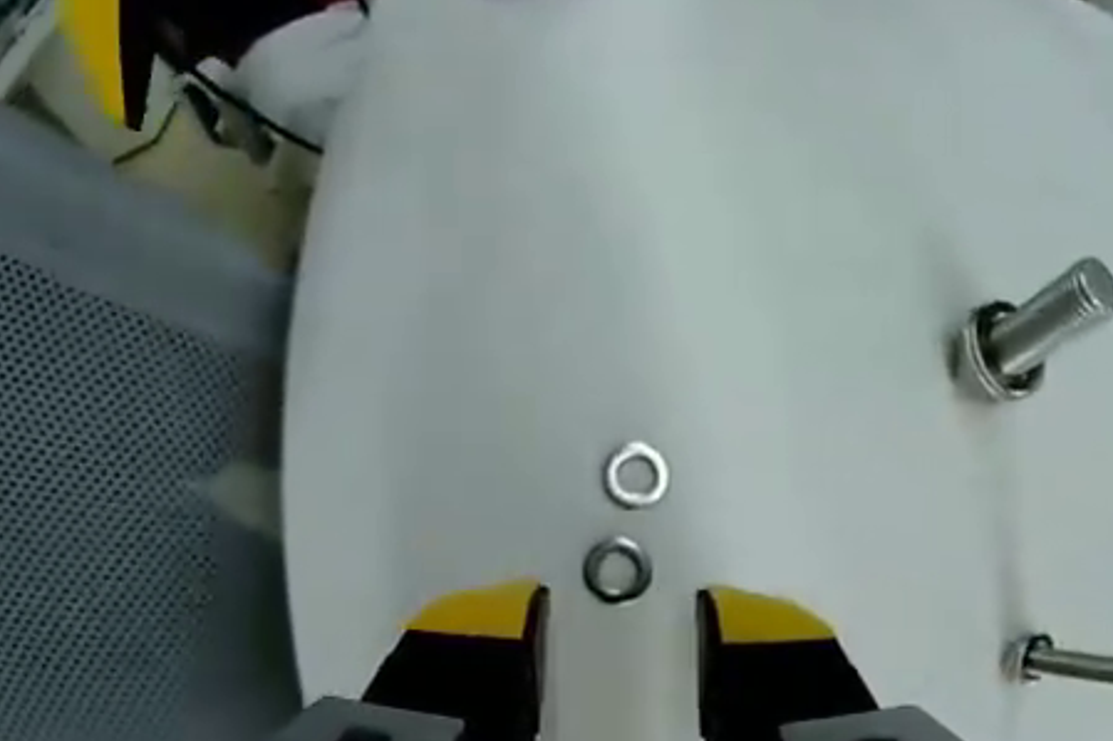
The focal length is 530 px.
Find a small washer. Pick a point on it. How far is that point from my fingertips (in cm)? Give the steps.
Where the fingertips would meet: at (615, 603), depth ~ 12.5 cm
Small washer: at (638, 452), depth ~ 15.0 cm
Forward = object depth - fingertip depth = 15.0 - 12.5 = 2.5 cm
Right of the fingertips ~ 0.7 cm
Down from the fingertips ~ -3.6 cm
Distance = sqrt(forward**2 + right**2 + down**2) = sqrt(2.5**2 + 0.7**2 + (-3.6)**2) = 4.4 cm
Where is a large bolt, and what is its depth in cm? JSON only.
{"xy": [1007, 340], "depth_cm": 12.7}
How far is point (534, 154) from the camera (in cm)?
19.0
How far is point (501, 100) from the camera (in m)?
0.203
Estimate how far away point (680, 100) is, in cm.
19.7
